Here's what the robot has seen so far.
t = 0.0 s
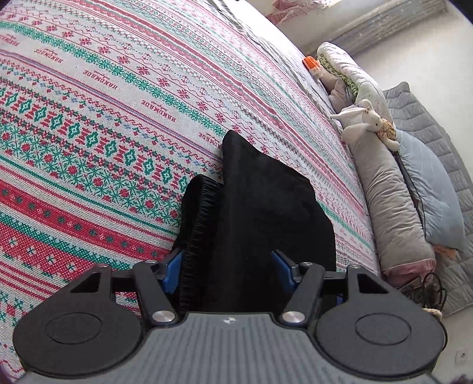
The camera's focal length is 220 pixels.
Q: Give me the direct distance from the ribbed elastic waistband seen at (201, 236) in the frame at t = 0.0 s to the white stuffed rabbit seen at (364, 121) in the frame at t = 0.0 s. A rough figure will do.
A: 89 centimetres
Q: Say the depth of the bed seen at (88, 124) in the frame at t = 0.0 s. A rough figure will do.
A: 15 centimetres
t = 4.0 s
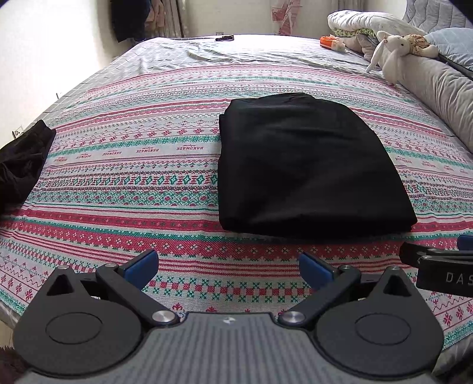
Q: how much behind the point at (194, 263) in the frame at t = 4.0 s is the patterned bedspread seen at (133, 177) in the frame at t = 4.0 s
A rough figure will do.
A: 8 centimetres
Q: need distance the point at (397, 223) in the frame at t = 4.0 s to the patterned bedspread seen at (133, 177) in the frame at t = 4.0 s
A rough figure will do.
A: 33 centimetres
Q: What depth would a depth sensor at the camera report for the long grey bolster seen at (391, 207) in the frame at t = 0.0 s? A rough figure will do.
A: 61 centimetres
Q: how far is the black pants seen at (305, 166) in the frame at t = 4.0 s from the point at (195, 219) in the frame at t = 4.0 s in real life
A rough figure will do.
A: 13 centimetres
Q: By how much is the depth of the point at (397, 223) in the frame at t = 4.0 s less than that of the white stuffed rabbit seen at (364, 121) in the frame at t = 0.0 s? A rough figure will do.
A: 56 centimetres
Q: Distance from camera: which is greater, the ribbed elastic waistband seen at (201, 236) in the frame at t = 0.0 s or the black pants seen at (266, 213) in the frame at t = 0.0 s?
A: the black pants
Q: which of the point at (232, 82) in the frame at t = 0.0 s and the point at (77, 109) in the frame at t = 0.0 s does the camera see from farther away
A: the point at (232, 82) in the frame at t = 0.0 s
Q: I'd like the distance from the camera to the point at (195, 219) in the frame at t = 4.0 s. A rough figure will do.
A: 23 centimetres
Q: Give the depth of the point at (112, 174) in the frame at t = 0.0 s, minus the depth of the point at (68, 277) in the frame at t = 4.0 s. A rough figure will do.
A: 7 centimetres
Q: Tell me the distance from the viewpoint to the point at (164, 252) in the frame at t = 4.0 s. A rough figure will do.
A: 21 centimetres
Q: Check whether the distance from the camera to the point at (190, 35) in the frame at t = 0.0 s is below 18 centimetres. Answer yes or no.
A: no
